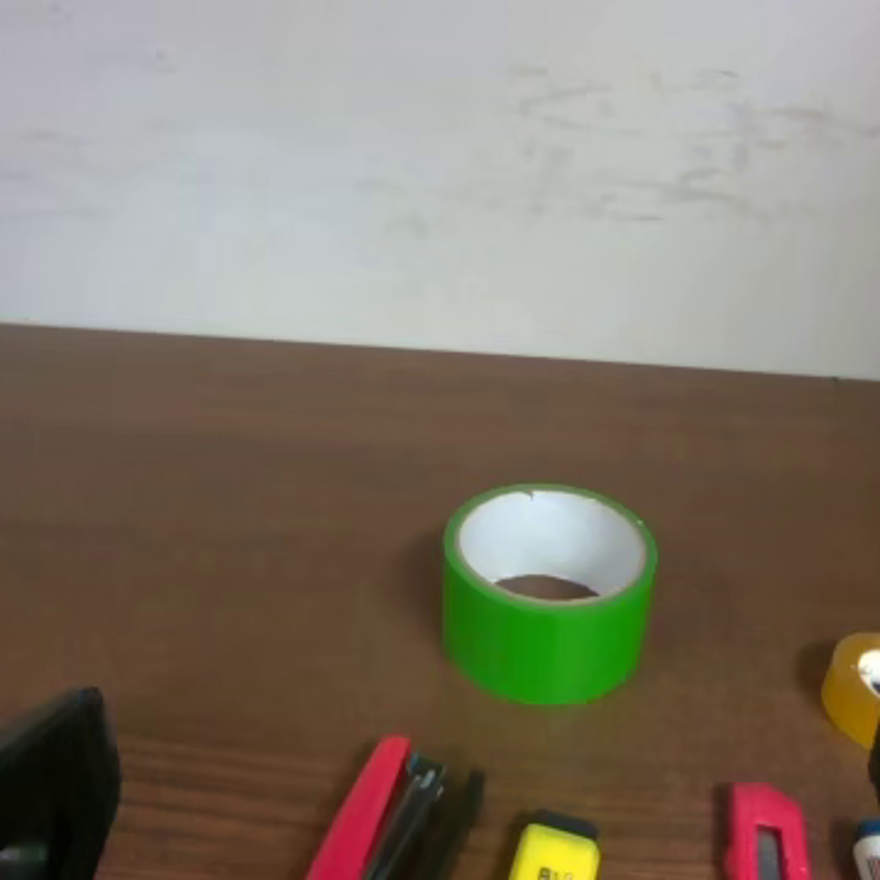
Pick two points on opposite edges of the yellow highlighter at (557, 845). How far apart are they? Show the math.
Actual span ≈ 2.4 cm
Edges: (519, 845), (595, 845)
Apparent span = 595 - 519 = 76 px
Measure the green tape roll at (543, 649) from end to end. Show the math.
Actual span ≈ 9.7 cm
Edges: (544, 703), (553, 486)
Apparent span = √((553 - 544)² + (703 - 486)²) = 217 px
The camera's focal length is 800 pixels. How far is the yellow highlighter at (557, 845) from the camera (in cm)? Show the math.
Distance from the camera = focal length × actual span / apparent span = 800 × 2.4 / 76 = 25.3 cm
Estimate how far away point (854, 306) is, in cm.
60.4
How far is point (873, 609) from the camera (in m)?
0.383
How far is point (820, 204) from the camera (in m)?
0.569
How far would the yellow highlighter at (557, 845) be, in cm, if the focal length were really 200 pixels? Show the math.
Distance from the camera = focal length × actual span / apparent span = 200 × 2.4 / 76 = 6.3 cm
